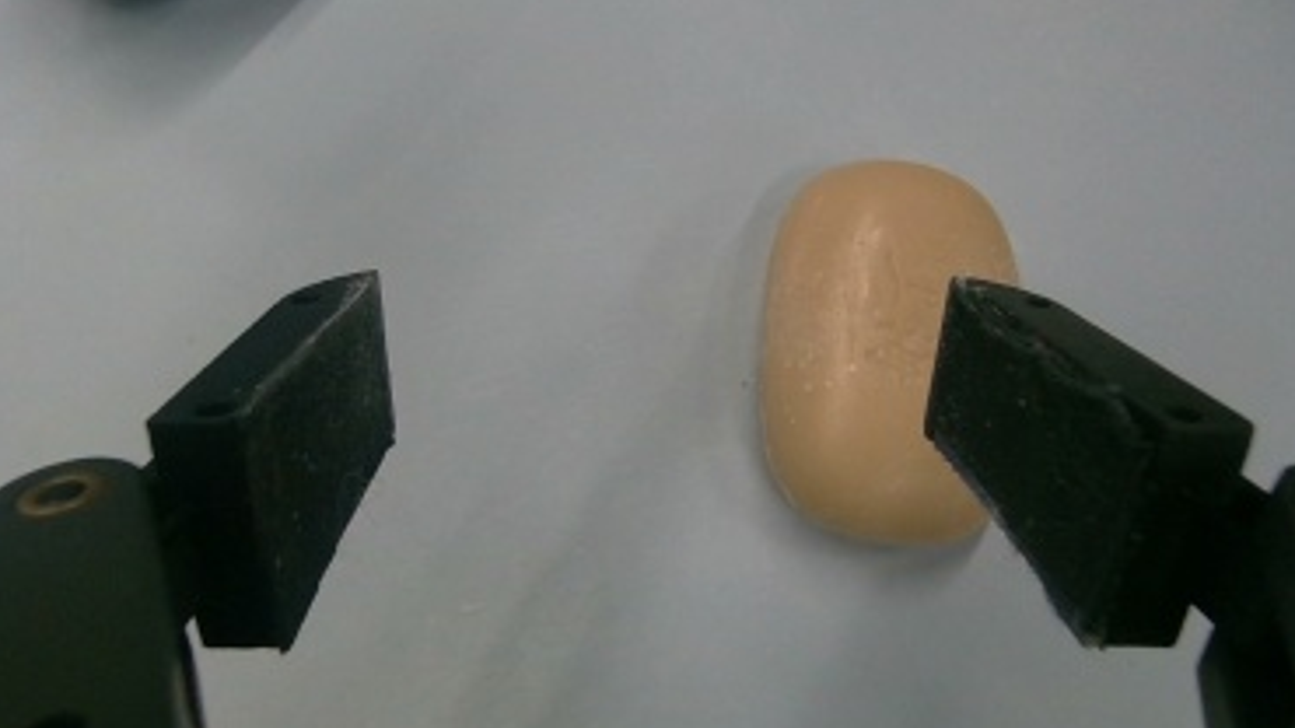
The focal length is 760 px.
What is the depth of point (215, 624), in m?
0.076
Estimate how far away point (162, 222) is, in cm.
21.2
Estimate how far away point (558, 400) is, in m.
0.190
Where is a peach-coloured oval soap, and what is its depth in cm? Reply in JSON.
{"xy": [894, 225], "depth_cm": 17.6}
